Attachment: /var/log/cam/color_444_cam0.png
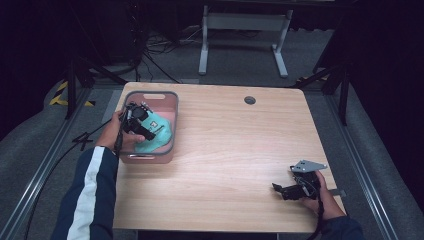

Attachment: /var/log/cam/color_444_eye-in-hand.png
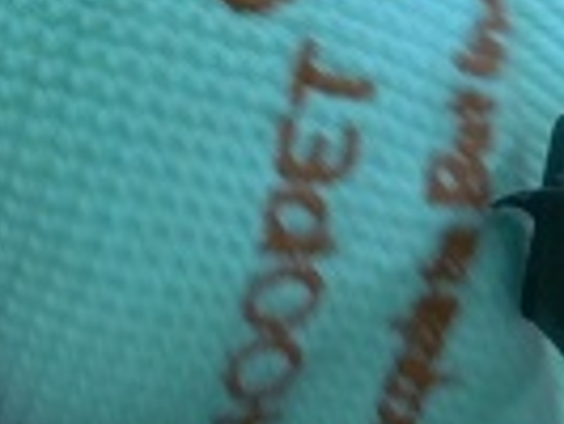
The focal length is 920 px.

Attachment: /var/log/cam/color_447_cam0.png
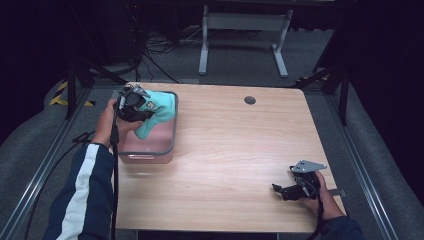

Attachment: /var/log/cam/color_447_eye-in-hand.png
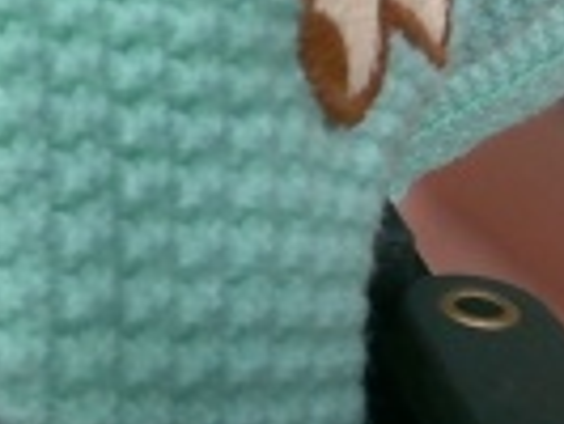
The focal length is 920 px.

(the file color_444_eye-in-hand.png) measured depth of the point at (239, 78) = 82 millimeters
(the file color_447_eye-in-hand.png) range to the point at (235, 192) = 65 millimeters
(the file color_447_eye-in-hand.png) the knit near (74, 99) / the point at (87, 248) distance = 10 millimeters
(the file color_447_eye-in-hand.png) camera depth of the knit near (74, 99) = 60 millimeters
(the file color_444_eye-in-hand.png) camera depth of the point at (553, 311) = 96 millimeters
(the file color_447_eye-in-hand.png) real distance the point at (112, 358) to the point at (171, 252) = 8 millimeters
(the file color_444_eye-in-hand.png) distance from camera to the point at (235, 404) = 89 millimeters
